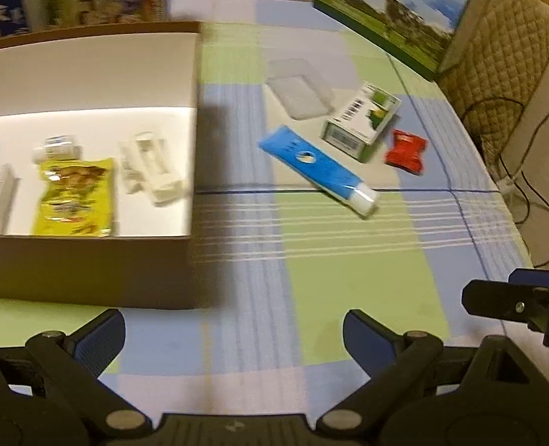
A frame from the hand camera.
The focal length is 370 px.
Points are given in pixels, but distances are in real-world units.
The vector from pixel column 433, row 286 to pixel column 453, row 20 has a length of 15 in.
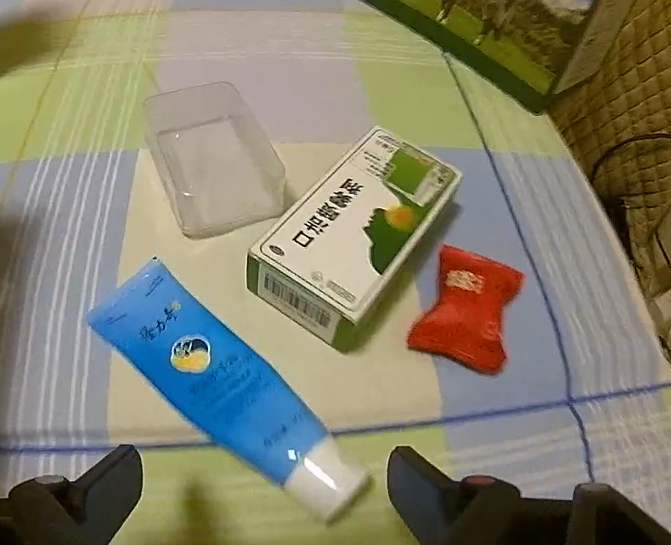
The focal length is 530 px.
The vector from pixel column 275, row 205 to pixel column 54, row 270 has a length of 5 in.
